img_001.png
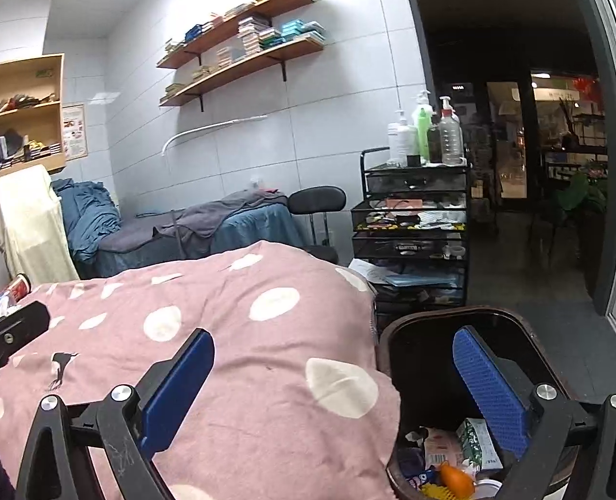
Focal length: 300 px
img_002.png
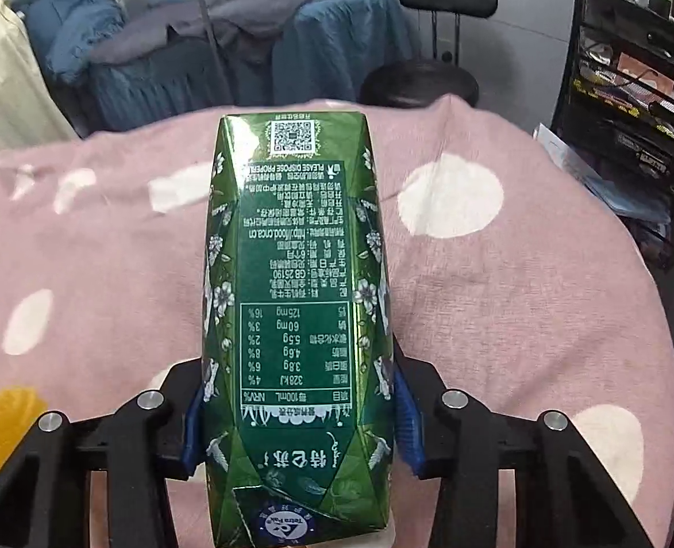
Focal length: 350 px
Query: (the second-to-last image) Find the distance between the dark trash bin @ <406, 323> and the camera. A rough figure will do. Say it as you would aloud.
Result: three hundred ninety-six millimetres
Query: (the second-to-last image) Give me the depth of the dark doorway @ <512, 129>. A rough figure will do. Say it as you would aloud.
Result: three thousand one hundred twelve millimetres
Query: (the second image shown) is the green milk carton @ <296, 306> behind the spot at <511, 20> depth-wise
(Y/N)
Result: N
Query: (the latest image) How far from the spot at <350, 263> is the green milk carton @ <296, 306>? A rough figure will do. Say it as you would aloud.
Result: sixteen millimetres
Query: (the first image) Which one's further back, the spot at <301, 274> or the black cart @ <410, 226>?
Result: the black cart @ <410, 226>
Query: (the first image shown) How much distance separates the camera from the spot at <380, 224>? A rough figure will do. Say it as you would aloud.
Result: eight hundred twenty-two millimetres
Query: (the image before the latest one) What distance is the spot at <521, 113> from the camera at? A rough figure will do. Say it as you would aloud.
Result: two thousand nine hundred seventy-two millimetres
